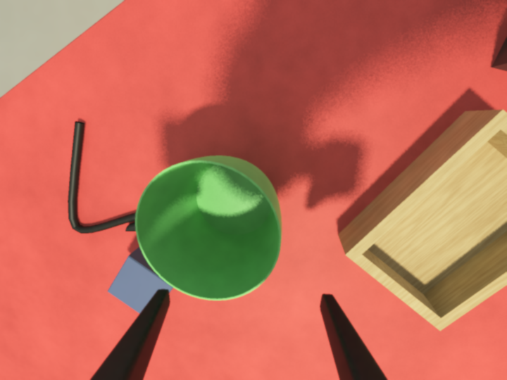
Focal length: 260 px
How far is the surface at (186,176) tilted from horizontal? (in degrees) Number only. 79
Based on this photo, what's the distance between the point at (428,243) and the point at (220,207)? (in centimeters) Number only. 16
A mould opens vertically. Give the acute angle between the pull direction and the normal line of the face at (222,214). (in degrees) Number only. 0
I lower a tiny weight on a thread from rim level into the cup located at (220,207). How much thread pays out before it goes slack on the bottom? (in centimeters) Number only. 7
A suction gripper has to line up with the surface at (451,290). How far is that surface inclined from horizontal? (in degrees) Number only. 90
